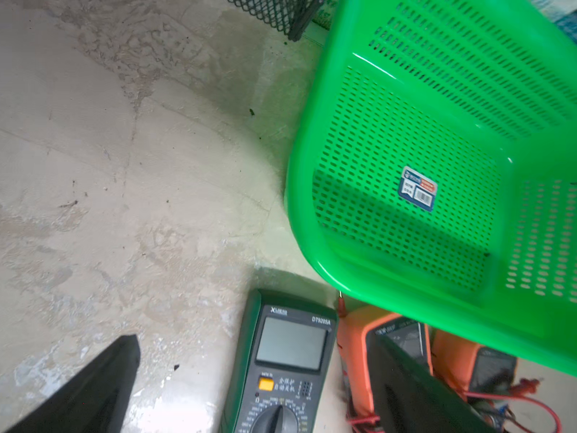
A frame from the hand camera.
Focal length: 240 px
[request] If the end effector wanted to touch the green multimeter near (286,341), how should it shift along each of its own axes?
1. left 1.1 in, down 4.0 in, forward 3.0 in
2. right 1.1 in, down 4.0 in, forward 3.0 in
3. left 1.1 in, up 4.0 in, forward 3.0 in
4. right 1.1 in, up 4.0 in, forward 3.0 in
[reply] 2
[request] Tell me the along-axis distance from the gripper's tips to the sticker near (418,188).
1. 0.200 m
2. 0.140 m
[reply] 1
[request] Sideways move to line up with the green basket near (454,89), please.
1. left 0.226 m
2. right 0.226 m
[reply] 2
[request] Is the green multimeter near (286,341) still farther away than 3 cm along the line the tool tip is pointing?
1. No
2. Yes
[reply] 2
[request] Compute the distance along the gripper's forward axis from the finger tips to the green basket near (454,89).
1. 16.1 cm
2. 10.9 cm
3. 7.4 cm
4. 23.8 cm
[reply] 4
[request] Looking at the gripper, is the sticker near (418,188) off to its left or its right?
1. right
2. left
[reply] 1
